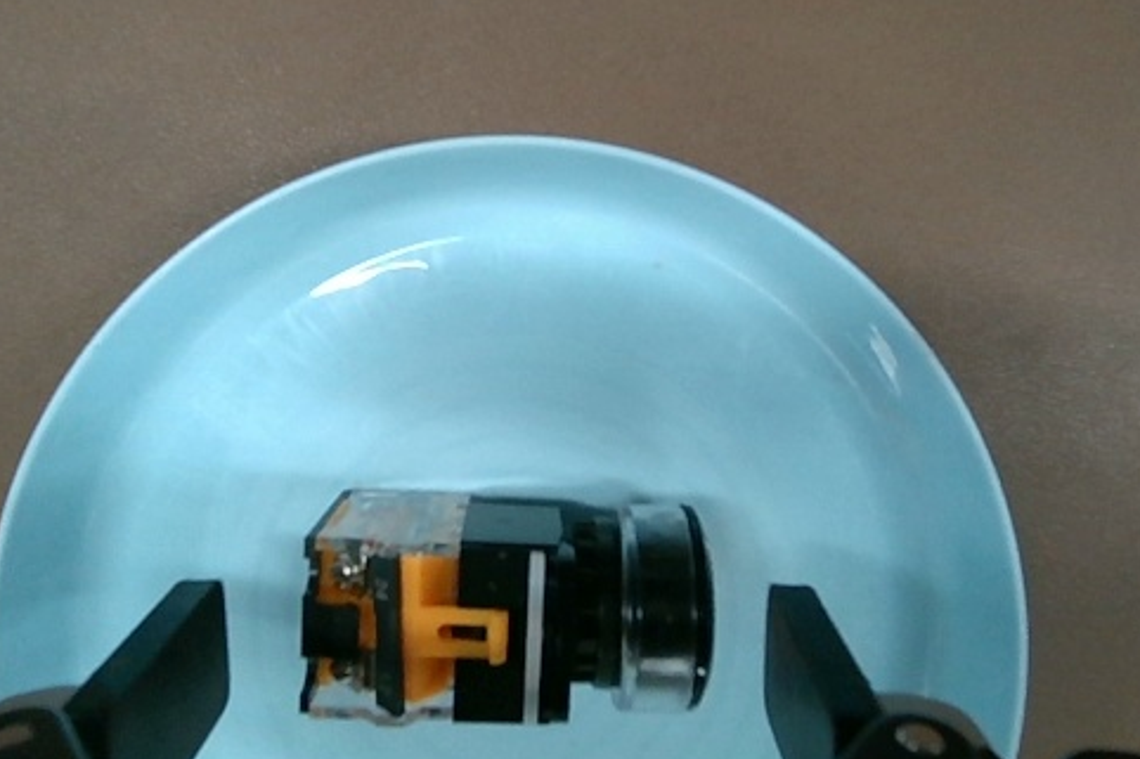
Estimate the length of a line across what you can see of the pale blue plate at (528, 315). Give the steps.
Physical size ≈ 17.6 cm
Opposite edges: (13, 491), (999, 491)
Size in the image = 999 − 13 = 986 px
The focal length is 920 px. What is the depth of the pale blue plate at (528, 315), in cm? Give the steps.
Distance from the camera = focal length × physical size / size in the image = 920 × 17.6 / 986 = 16.4 cm
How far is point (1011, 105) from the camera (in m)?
0.183
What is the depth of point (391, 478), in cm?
17.4
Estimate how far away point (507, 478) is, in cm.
17.5
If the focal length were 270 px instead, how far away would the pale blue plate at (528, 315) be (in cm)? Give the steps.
Distance from the camera = focal length × physical size / size in the image = 270 × 17.6 / 986 = 4.8 cm
